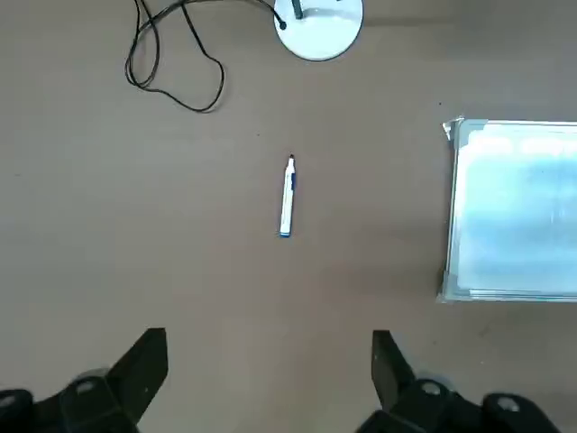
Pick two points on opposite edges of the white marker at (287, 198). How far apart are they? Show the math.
Physical size ≈ 13.5 cm
Endpoints: (284, 237), (292, 155)
Size in pixels = sqrt((292 - 284)^2 + (237 - 155)^2) = 82 px
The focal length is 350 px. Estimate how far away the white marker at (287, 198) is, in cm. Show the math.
Depth = focal length * physical size / size in pixels = 350 * 13.5 / 82 = 57.6 cm
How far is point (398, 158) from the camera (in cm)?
57.3
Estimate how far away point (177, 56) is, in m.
0.568
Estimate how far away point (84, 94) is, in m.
0.579
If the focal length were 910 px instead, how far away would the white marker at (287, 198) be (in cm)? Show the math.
Depth = focal length * physical size / size in pixels = 910 * 13.5 / 82 = 149.8 cm
